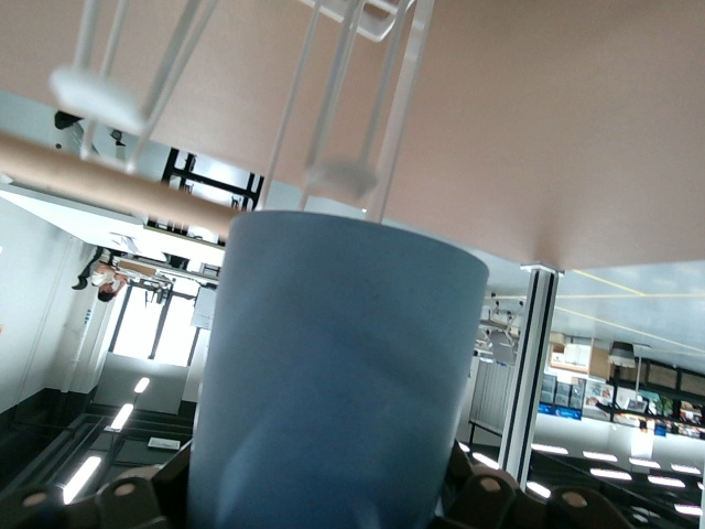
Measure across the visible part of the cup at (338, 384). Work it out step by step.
True size ~ 6.6 cm
Endpoints: (206, 362), (460, 405)
Size in the image = sqrt((460 - 206)**2 + (405 - 362)**2) = 258 px
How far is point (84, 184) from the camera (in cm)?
14.5
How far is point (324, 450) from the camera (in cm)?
9.3
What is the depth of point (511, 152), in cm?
39.4
